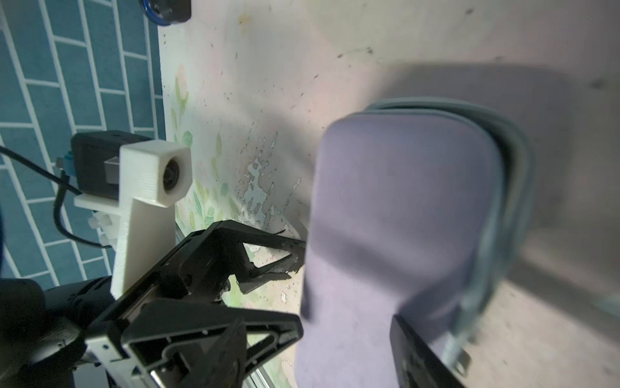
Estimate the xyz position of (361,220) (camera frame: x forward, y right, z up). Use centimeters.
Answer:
(9.6, 2.2, -0.8)

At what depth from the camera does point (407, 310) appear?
0.090 metres

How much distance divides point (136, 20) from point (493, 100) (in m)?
0.542

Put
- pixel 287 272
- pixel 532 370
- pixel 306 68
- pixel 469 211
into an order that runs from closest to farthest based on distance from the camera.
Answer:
pixel 469 211
pixel 532 370
pixel 306 68
pixel 287 272

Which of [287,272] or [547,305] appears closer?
[547,305]

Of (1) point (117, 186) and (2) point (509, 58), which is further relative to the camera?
(1) point (117, 186)

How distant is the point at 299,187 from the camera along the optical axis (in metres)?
0.186

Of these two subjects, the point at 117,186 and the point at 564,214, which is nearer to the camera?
the point at 564,214

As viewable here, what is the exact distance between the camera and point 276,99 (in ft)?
0.616

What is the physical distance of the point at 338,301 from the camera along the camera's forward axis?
108 millimetres

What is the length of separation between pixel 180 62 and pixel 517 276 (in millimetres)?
427

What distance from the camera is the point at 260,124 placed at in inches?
8.28

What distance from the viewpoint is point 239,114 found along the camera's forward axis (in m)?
0.234

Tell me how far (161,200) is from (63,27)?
441 mm

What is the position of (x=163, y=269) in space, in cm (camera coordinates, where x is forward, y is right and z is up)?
(13.7, -9.4, -4.0)

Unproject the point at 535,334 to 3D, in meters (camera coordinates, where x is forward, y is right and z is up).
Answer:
(0.096, 0.098, -0.055)

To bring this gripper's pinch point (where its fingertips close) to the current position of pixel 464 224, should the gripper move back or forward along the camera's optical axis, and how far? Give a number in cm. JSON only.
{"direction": "back", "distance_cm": 1.8}

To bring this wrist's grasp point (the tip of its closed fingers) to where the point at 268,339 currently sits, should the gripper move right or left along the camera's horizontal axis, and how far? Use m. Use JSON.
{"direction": "left", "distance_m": 0.022}

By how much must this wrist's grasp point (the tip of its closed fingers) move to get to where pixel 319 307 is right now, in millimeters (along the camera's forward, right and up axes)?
(21, 3, -2)

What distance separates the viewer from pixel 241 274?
17.9 centimetres

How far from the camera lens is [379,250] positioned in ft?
0.307

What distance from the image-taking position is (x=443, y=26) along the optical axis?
0.099m

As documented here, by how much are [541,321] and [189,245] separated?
0.654ft

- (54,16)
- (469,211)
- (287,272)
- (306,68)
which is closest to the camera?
(469,211)

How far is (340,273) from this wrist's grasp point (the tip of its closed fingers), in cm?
2.4

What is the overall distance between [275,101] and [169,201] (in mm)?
115

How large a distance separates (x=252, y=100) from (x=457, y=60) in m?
0.171
